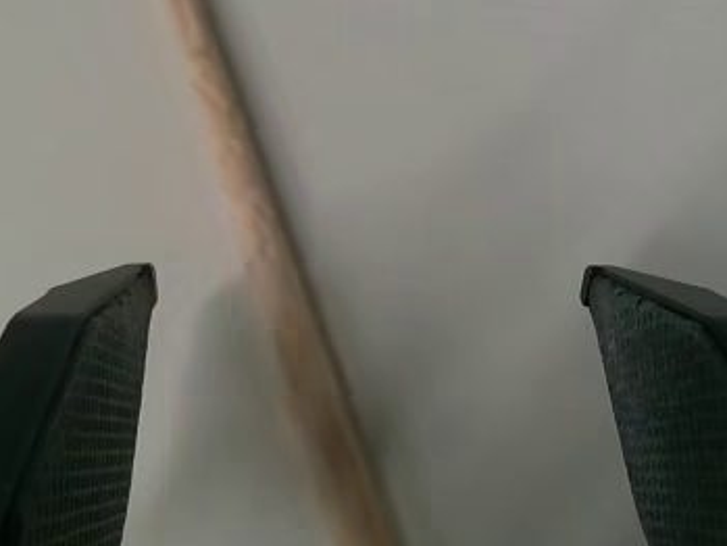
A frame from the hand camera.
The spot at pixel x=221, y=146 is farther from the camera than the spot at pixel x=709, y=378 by 2 inches.
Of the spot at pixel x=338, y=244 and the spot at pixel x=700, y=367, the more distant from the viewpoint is the spot at pixel x=338, y=244.
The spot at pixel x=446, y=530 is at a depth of 4 inches.
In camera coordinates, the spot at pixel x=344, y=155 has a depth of 5 inches.
